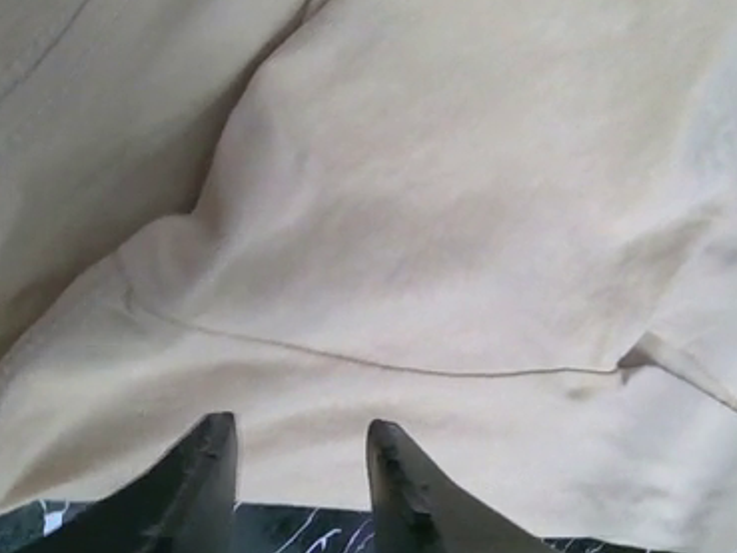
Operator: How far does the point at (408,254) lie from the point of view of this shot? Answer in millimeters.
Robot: It's roughly 203 mm from the lens.
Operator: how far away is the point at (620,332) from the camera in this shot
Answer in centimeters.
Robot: Maybe 28.8 cm.
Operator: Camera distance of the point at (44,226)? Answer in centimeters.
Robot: The point at (44,226) sits about 14.4 cm away.
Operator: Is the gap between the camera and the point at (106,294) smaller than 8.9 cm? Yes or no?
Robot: No.
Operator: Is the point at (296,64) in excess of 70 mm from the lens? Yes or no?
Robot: Yes.
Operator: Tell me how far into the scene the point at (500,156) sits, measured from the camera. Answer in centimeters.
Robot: Looks like 21.2 cm.
